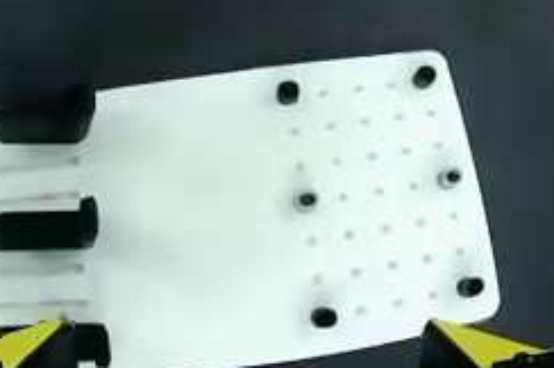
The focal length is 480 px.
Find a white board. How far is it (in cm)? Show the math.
Position in the image: (210, 271)
Endpoints: (199, 77), (241, 367)
Apparent size = √((241 − 199)² + (367 − 77)²) = 293 px
Actual size ≈ 15.7 cm
Distance = focal length × actual size / apparent size = 480 × 15.7 / 293 = 25.7 cm
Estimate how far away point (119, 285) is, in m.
0.234
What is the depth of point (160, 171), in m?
0.250
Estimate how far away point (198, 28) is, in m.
0.282
